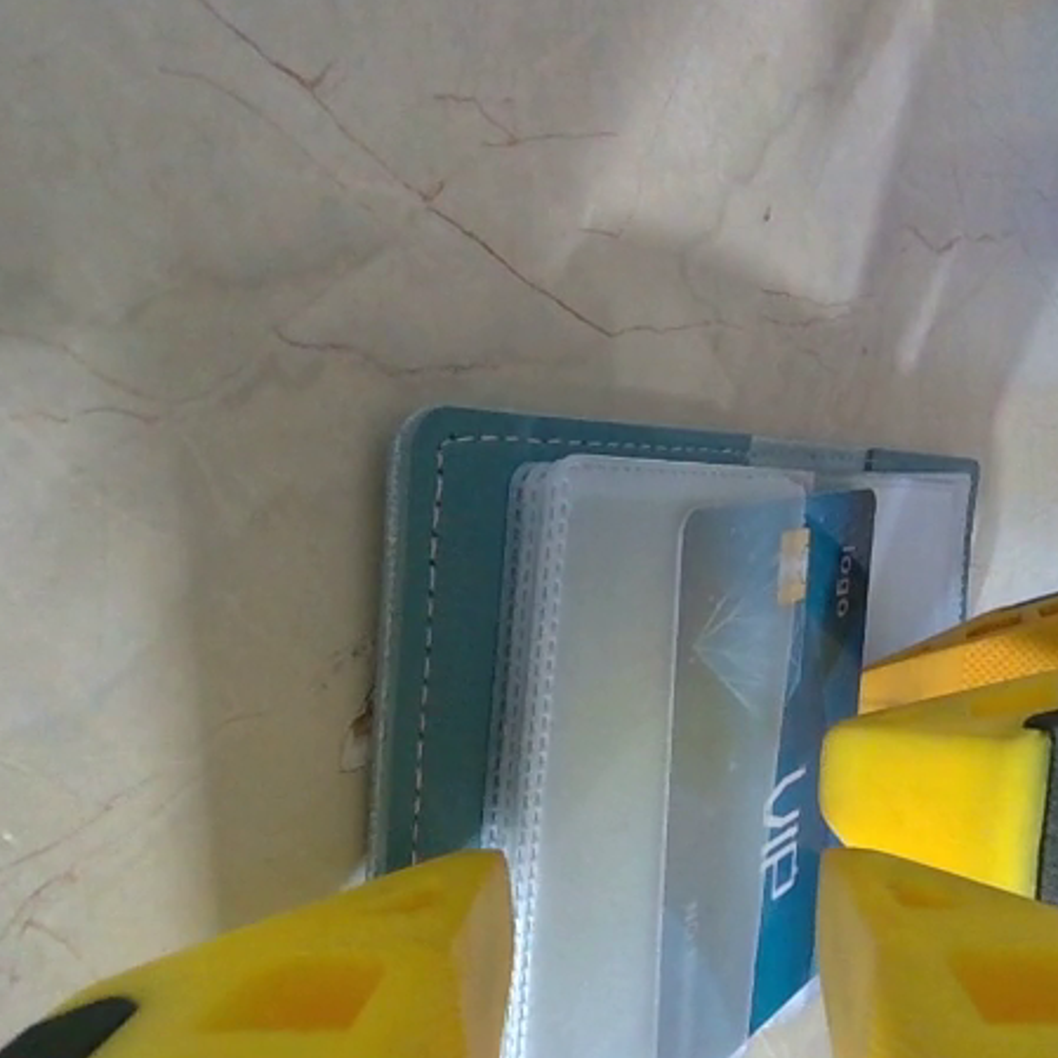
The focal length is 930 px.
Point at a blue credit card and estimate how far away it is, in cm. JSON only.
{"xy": [840, 517], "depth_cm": 14.5}
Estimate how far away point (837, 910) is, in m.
0.085
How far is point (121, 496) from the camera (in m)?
0.073
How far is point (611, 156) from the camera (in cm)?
11.2
